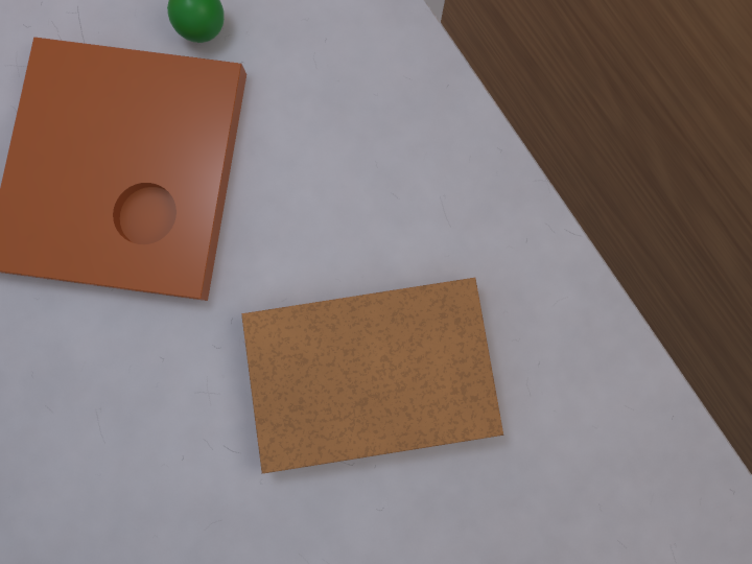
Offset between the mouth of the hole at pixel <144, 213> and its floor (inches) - 0.5 inches
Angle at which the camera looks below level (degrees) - 83°
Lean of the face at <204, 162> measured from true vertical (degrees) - 90°
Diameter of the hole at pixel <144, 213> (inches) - 1.9 inches
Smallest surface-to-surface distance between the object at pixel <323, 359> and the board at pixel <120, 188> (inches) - 1.3 inches
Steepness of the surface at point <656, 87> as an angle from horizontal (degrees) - 90°
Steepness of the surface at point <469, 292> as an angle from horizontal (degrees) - 0°
